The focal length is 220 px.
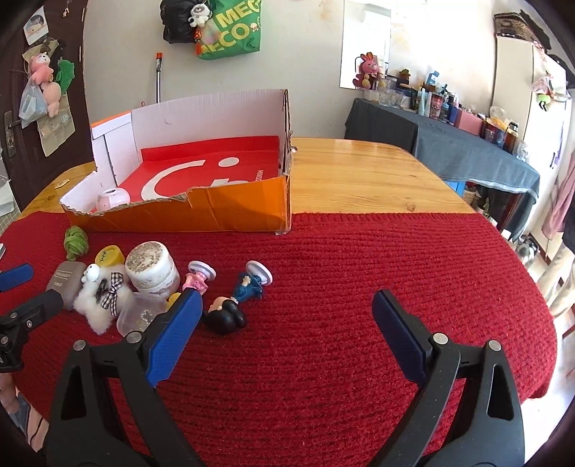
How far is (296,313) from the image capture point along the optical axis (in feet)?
0.440

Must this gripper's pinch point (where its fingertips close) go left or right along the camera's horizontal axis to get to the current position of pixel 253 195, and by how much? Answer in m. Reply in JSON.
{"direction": "left", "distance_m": 0.025}

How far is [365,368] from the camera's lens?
0.102 metres

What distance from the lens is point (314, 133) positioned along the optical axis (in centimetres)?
125.0

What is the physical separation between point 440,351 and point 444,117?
1403 millimetres

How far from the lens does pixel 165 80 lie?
0.952 meters

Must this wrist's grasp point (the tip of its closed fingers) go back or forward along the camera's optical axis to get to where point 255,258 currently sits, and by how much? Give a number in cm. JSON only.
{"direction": "forward", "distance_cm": 4.0}

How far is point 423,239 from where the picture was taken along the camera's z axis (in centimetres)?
18.8

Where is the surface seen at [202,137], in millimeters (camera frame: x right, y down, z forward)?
(-138, -153, 327)

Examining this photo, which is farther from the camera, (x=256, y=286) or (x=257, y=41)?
(x=257, y=41)

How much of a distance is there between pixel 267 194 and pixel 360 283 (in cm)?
9.5

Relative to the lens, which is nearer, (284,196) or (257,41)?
(284,196)

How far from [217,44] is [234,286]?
1160 mm

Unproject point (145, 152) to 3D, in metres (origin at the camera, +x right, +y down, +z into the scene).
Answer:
(-0.255, -0.139, 0.328)

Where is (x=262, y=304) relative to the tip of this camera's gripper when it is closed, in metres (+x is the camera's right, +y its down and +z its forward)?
(-0.016, 0.013, 0.009)

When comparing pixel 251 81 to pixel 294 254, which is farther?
pixel 251 81

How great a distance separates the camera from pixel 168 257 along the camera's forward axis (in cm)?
13.4

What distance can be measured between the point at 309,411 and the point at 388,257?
13.4 cm

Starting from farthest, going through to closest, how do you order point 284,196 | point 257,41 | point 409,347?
point 257,41
point 284,196
point 409,347

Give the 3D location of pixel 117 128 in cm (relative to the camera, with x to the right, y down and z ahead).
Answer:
(-27.2, -16.2, 25.4)

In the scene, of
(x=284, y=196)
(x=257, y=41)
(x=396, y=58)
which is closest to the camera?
(x=284, y=196)

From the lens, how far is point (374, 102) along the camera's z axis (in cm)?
99.4

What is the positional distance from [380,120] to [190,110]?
32.10 inches

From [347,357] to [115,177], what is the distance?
380 millimetres

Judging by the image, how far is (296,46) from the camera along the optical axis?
90.2 centimetres

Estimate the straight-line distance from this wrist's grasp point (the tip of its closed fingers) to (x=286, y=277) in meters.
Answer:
0.027

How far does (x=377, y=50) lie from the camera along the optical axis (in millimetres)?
890
